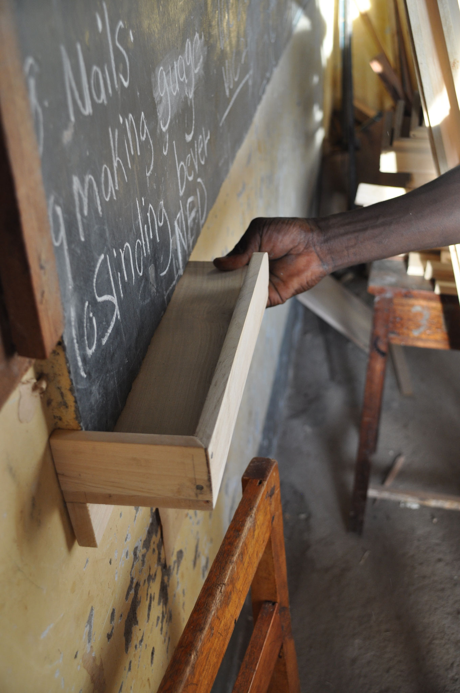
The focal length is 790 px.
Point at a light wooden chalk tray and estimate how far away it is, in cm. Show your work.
Pixel: (173, 405)
Opposite edges: (85, 544), (266, 255)
Apparent span = √((266 − 85)² + (544 − 255)²) = 341 px
Real span ≈ 34.2 cm
Depth = focal length × real span ÷ apparent span = 790 × 34.2 ÷ 341 = 79.2 cm
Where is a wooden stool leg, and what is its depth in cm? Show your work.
Pixel: (371, 408)
Opposite edges: (354, 531), (386, 296)
Apparent span = √((386 − 354)² + (531 − 296)²) = 237 px
Real span ≈ 48.2 cm
Depth = focal length × real span ÷ apparent span = 790 × 48.2 ÷ 237 = 160.7 cm
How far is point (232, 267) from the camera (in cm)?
96.0
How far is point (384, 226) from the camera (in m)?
1.111
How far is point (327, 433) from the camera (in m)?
2.006
